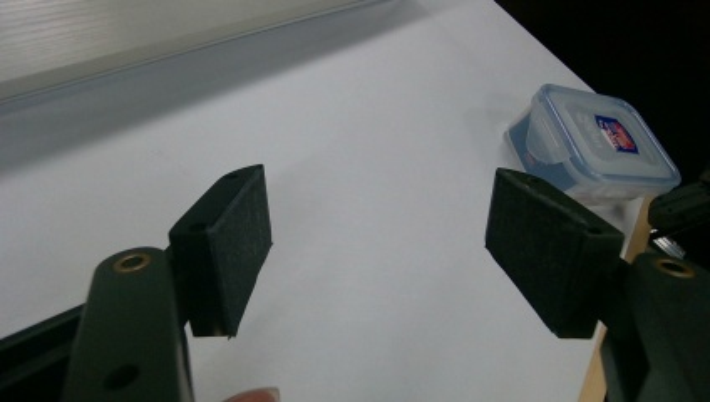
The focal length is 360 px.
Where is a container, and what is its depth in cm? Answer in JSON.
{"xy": [593, 143], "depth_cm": 26.6}
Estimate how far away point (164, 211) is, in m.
0.18
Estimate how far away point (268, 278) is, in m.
0.18
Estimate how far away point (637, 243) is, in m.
0.32
